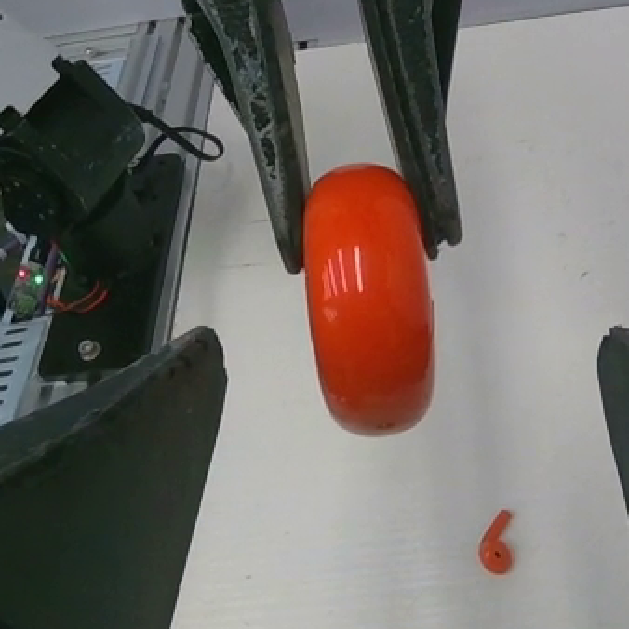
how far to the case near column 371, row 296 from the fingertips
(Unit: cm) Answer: It measures 4 cm.
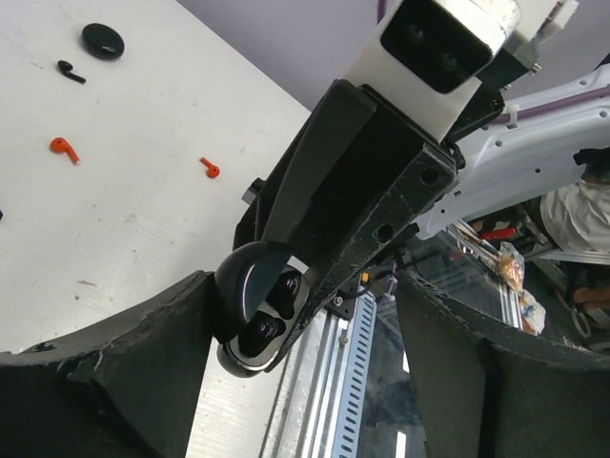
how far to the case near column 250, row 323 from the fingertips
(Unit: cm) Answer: It measures 3 cm.
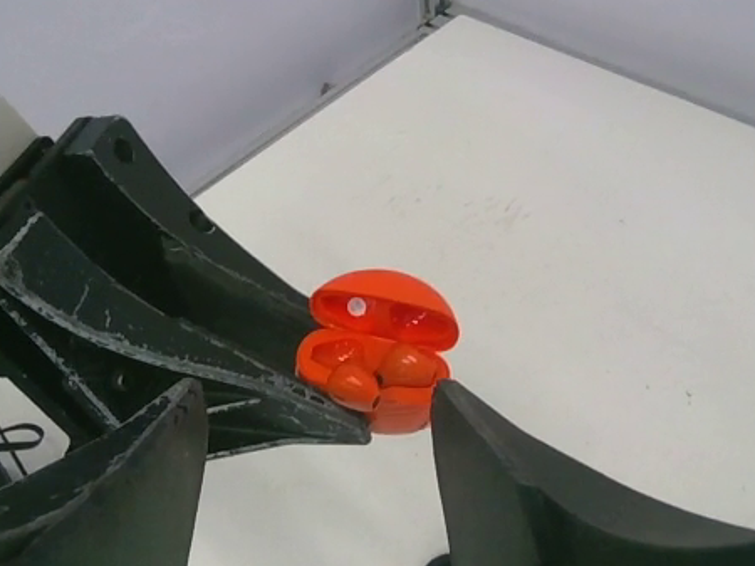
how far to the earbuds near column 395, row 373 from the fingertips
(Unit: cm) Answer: It measures 5 cm.
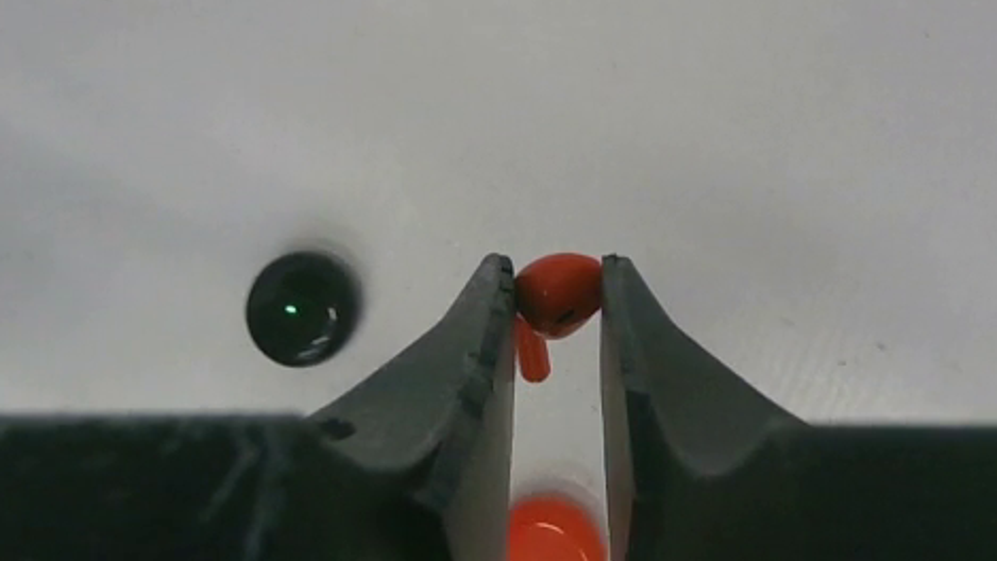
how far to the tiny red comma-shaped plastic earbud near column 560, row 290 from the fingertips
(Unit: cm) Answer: It measures 1 cm.
